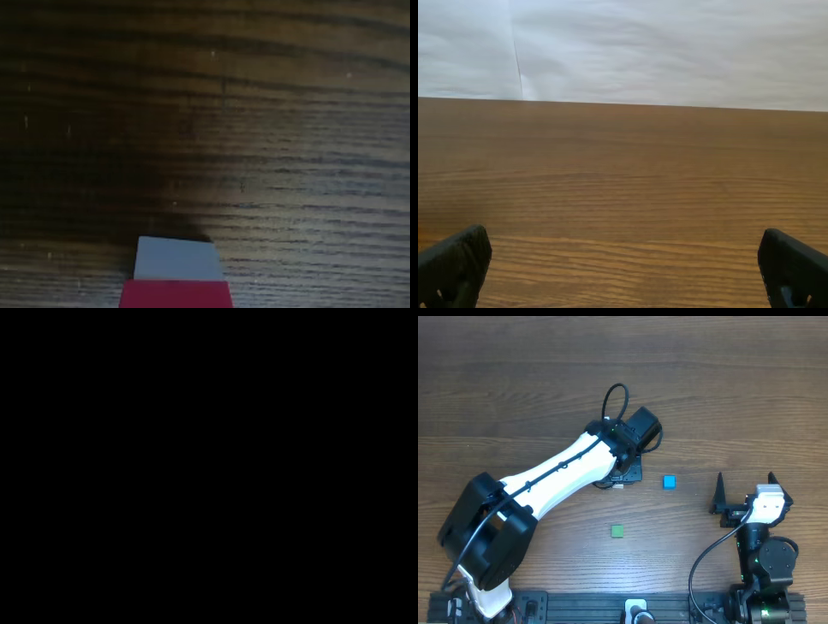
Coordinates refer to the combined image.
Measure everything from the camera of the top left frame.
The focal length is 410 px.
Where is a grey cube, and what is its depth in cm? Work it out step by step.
Position in the image: (178, 260)
Endpoints: (135, 258), (219, 259)
Span in the image = sqrt((219 - 135)^2 + (259 - 258)^2) = 84 px
Actual span: about 2.6 cm
Depth = focal length * actual span / span in the image = 410 * 2.6 / 84 = 12.7 cm
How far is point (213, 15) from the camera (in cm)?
11.7
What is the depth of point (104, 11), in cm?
11.6
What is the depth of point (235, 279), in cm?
14.4
